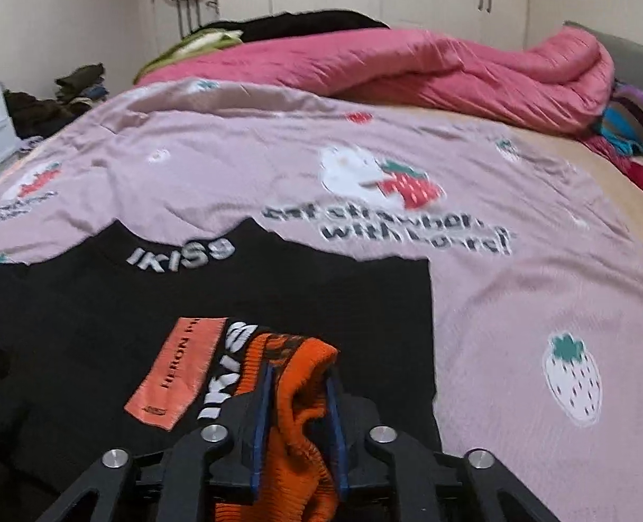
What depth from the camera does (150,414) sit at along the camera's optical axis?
0.140 meters

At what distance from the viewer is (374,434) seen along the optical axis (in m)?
0.071

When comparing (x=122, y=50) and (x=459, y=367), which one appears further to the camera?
(x=122, y=50)

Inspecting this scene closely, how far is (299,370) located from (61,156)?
25.80 inches

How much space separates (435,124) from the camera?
0.550 m

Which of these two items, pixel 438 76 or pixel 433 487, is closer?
pixel 433 487

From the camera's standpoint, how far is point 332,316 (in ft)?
0.642

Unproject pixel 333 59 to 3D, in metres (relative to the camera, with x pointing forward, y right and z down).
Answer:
(0.613, 0.035, -0.443)

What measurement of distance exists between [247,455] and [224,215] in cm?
26.3

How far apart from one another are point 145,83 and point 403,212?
32.30 inches

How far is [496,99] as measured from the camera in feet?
2.353

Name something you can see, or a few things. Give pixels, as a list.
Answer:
- sleeve (1, 314)

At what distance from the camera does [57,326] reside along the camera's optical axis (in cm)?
17.7

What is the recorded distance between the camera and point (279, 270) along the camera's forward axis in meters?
0.231

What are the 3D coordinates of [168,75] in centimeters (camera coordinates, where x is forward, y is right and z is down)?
(68.2, -38.4, -50.0)

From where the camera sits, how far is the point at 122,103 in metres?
0.500

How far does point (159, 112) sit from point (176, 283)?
1.474 ft

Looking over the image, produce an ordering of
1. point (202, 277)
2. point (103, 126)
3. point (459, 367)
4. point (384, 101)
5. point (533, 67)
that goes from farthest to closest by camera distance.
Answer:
point (533, 67), point (384, 101), point (103, 126), point (202, 277), point (459, 367)
